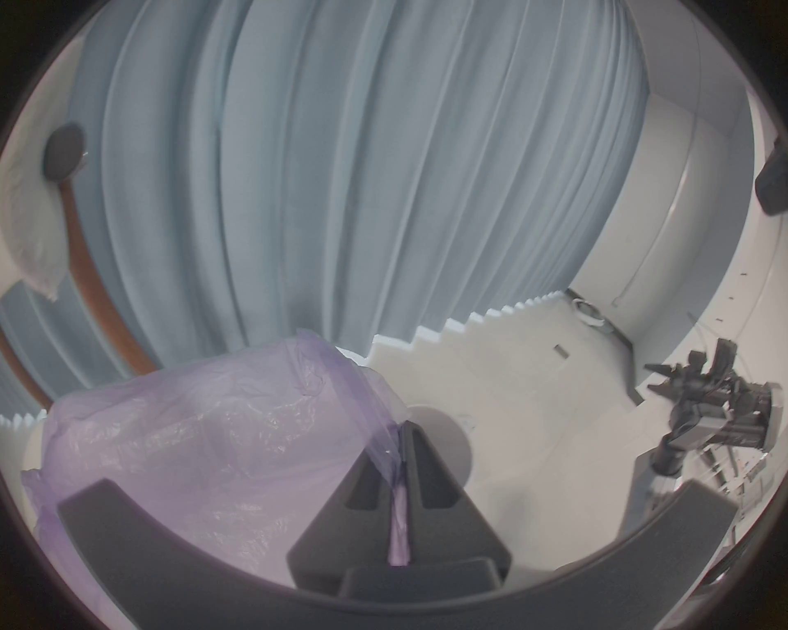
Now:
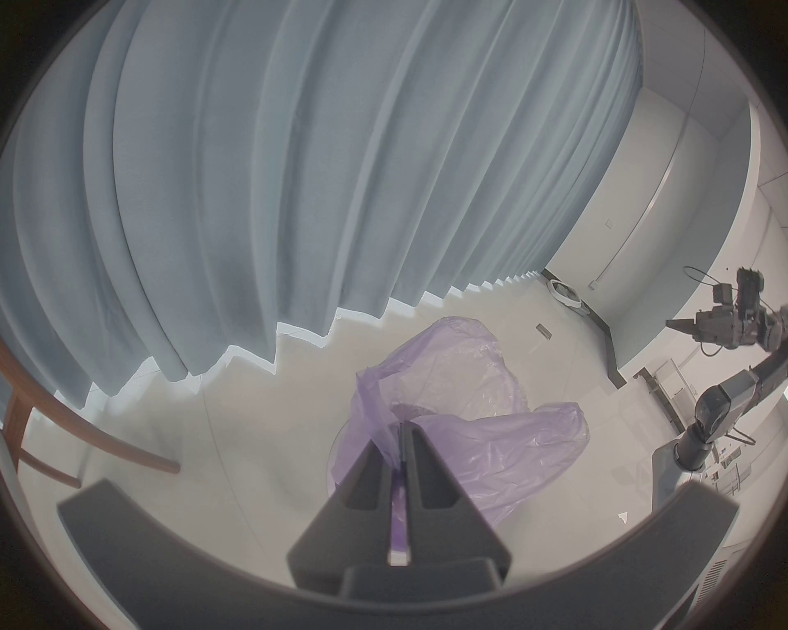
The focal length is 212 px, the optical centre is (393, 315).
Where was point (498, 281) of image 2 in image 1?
[518, 304]
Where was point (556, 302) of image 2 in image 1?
[578, 321]
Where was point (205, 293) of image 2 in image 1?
[281, 326]
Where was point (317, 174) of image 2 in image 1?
[364, 243]
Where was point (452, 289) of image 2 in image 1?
[473, 315]
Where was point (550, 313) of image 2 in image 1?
[571, 332]
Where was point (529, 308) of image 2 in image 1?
[548, 330]
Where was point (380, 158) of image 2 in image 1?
[408, 223]
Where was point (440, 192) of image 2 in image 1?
[457, 241]
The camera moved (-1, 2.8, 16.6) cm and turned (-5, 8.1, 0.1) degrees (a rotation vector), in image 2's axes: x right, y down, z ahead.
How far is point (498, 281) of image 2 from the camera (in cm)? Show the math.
In image 1: (518, 304)
Lens distortion: too large to triangulate
Depth ≈ 145.6 cm
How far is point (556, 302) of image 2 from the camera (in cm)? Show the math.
In image 1: (578, 321)
Lens distortion: too large to triangulate
Depth ≈ 169.0 cm
